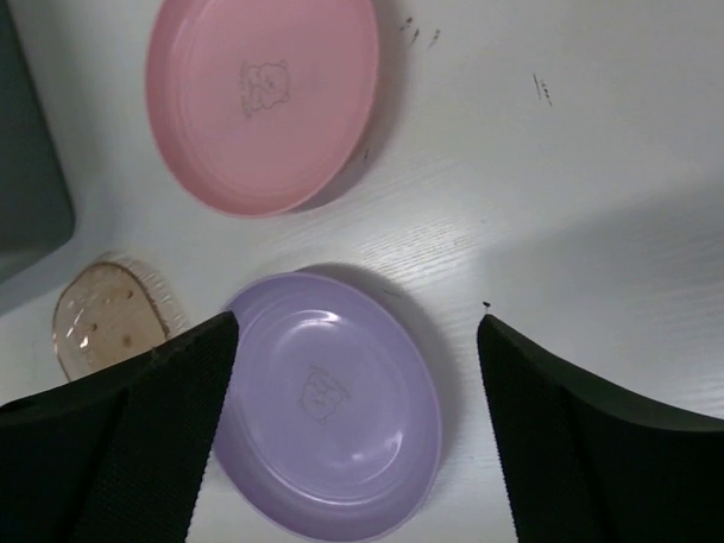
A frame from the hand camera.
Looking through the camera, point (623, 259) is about 262 millimetres away.
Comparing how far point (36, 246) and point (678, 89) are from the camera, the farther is point (36, 246).
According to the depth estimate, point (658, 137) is 248 millimetres from the camera.
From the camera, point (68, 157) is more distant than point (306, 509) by 86 millimetres.
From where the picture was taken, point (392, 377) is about 329 millimetres away.
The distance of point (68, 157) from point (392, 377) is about 372 millimetres.
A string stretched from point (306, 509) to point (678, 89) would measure 371 millimetres.
